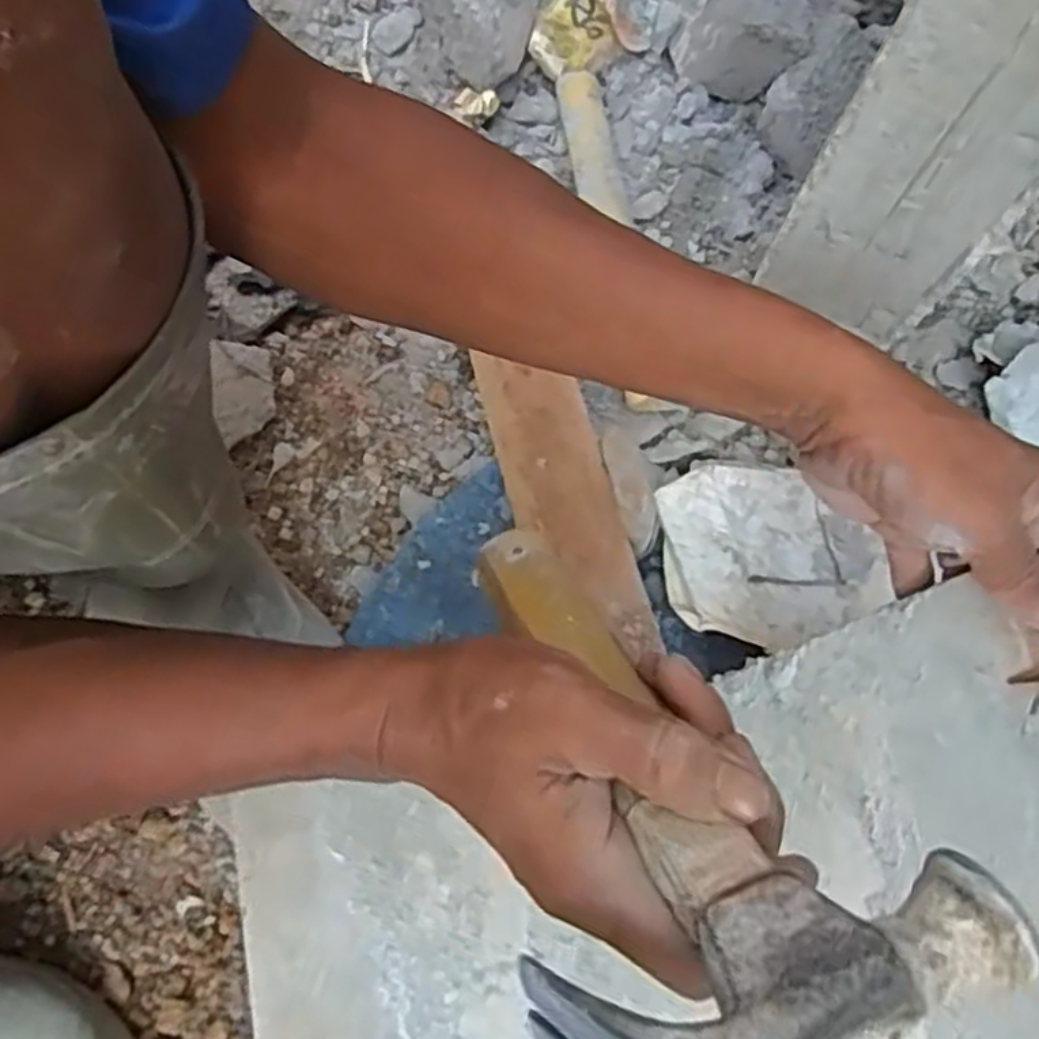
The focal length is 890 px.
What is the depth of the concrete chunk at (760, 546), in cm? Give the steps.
Edge pixels: (662, 557), (886, 557)
True size ≈ 14.3 cm
Size in the image = 886 − 662 = 224 px
Depth = focal length × true size / size in the image = 890 × 14.3 / 224 = 56.8 cm
